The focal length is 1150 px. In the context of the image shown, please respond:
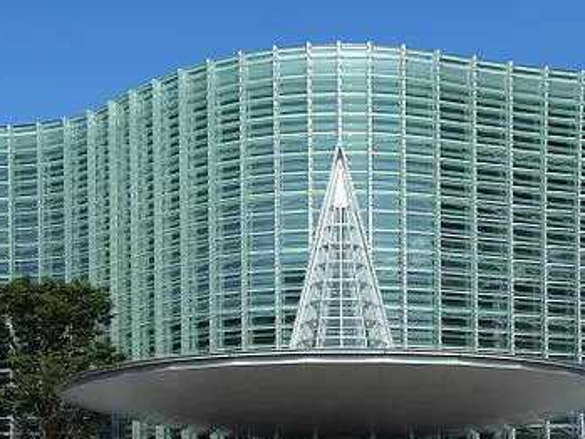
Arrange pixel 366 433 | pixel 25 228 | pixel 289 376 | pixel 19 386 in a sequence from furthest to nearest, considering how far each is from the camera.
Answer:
pixel 25 228 → pixel 19 386 → pixel 366 433 → pixel 289 376

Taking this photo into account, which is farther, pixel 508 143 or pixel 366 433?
pixel 508 143

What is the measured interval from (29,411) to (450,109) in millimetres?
25205

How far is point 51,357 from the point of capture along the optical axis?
53449 mm

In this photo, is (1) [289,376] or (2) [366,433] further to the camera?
(2) [366,433]

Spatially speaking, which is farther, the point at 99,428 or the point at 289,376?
the point at 99,428

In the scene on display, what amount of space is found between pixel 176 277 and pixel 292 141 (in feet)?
31.2

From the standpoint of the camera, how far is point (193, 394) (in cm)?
3038

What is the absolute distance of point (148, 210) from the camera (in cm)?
6245

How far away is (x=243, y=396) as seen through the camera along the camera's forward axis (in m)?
29.8

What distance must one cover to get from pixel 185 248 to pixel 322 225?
9.79 metres

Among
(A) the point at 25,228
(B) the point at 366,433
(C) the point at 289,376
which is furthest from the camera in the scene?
(A) the point at 25,228

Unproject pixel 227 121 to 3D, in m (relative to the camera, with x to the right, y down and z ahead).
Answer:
(-3.31, -4.98, 59.03)

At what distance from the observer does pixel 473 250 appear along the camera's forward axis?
5737 centimetres

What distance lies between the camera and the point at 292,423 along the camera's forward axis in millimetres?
34667

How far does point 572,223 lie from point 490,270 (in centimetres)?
499

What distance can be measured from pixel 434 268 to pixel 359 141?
734 centimetres

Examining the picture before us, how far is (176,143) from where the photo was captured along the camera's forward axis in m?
61.1

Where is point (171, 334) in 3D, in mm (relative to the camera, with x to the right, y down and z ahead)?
(-6233, 5944, 60001)

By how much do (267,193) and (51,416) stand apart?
48.6 feet

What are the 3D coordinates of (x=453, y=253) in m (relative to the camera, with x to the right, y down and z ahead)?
(8.02, 1.71, 57.23)

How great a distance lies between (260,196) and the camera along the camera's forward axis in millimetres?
57384

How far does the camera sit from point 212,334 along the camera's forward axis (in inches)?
2257
